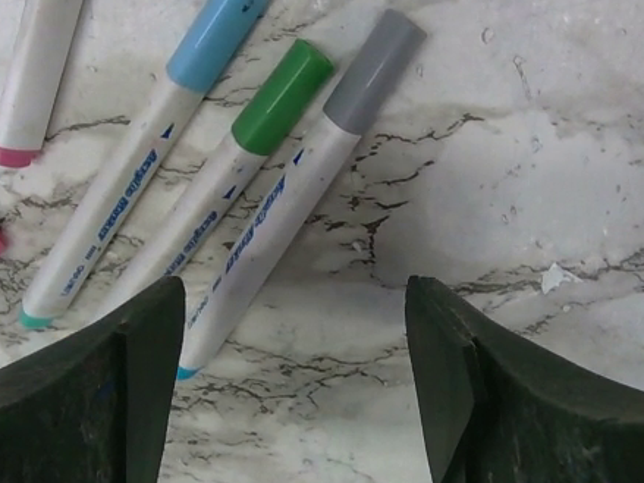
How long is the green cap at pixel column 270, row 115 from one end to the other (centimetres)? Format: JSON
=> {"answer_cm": 3.1}
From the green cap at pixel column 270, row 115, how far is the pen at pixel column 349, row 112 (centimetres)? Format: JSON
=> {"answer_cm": 2.0}
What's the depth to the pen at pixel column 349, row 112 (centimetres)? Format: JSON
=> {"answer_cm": 14.7}
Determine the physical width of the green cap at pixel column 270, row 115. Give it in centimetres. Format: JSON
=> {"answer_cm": 1.2}
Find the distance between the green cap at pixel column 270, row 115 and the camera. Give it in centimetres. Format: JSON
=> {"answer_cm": 14.9}
